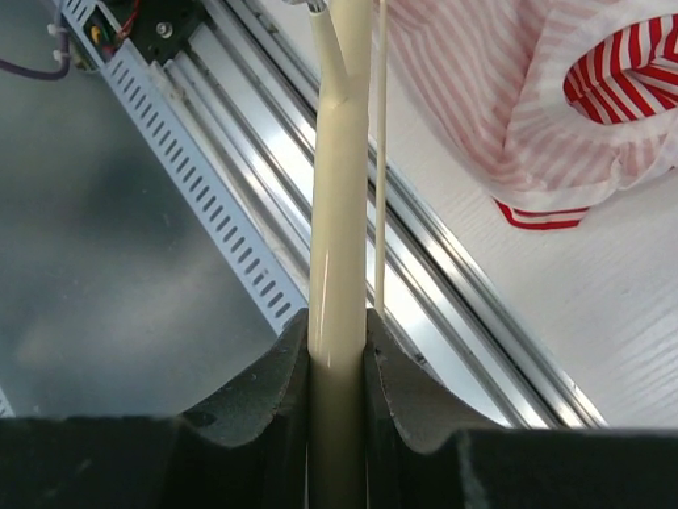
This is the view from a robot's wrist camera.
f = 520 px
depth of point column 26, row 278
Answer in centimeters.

Looks like 55.3 centimeters.

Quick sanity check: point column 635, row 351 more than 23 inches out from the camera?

no

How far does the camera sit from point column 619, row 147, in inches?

10.9 inches, roughly.

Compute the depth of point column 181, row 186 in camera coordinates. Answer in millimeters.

Estimated at 444 millimeters.

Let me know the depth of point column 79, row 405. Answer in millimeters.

About 528 millimeters.

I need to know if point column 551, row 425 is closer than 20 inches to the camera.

yes

